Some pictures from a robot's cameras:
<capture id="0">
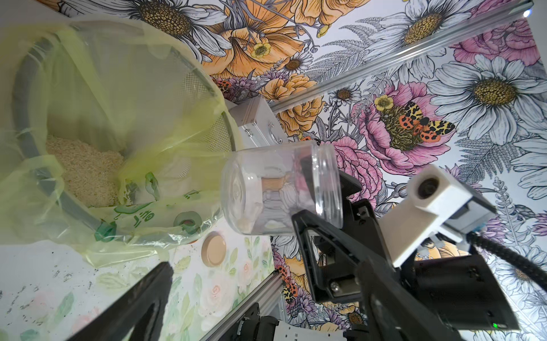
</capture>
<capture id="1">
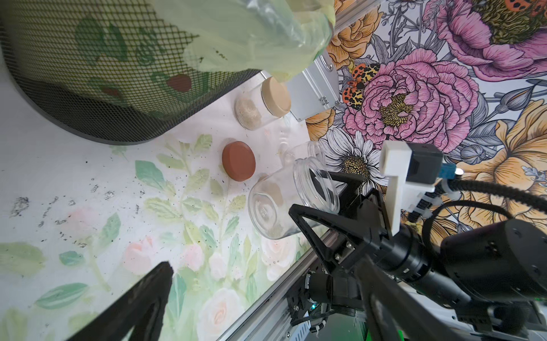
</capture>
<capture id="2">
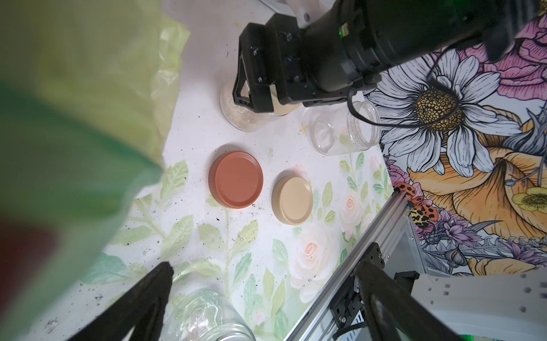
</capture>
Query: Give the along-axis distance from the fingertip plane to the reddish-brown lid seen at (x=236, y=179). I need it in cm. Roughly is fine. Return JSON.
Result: {"result_cm": 18}
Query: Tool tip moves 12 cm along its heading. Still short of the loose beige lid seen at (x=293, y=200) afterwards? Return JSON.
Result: {"result": true}
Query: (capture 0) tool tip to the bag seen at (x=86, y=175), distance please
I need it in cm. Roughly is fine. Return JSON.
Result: {"result_cm": 38}
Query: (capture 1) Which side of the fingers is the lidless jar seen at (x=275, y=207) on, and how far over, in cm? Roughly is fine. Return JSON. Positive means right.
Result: {"right_cm": 1}
